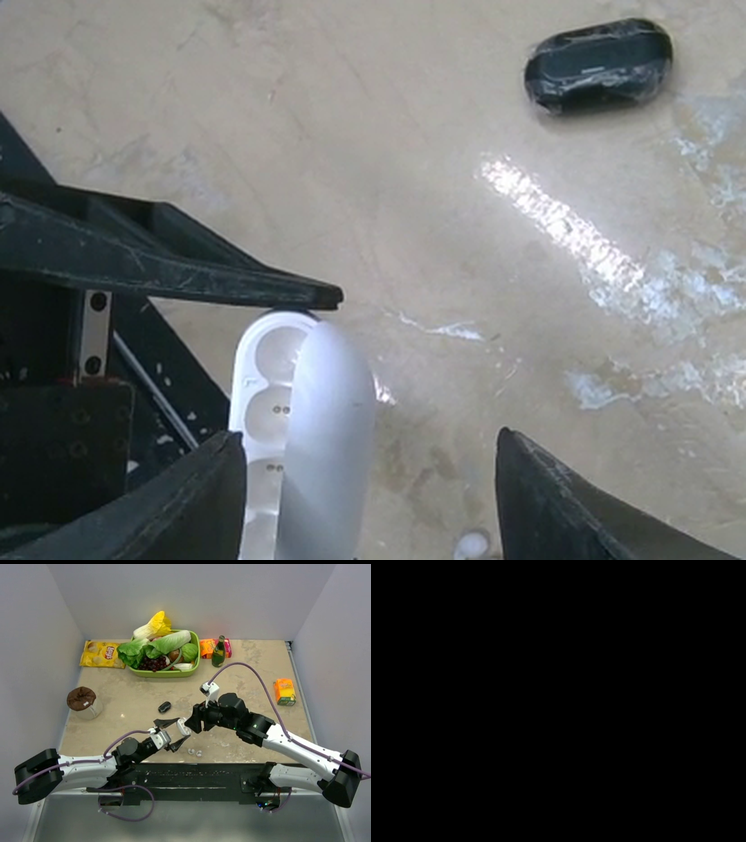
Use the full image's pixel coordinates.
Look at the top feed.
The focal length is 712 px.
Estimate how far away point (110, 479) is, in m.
0.219
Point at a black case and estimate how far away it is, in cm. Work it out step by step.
Position in the image: (599, 65)
Endpoints: (525, 80), (672, 54)
Size in the image = √((672 - 525)² + (80 - 54)²) = 149 px
Physical size ≈ 6.5 cm
Depth = focal length × physical size / size in the image = 712 × 6.5 / 149 = 31.1 cm
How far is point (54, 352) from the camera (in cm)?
20.6
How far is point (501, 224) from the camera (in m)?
0.354
